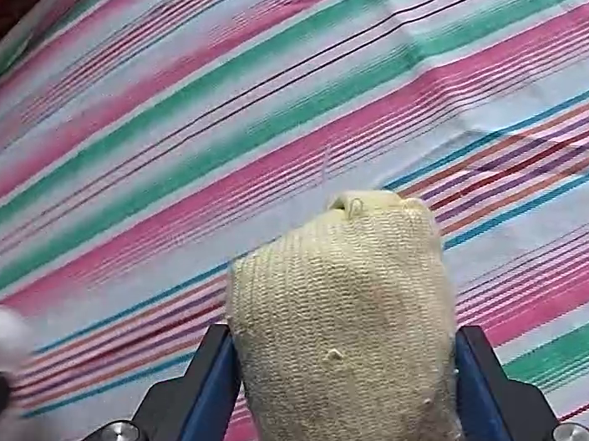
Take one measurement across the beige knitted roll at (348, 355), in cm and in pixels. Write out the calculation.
True size ≈ 4.5 cm
Endpoints: (243, 379), (453, 333)
Apparent size = √((453 - 243)² + (379 - 333)²) = 215 px
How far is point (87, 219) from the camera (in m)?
0.245
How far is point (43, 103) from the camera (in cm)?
29.8
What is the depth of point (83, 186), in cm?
25.5
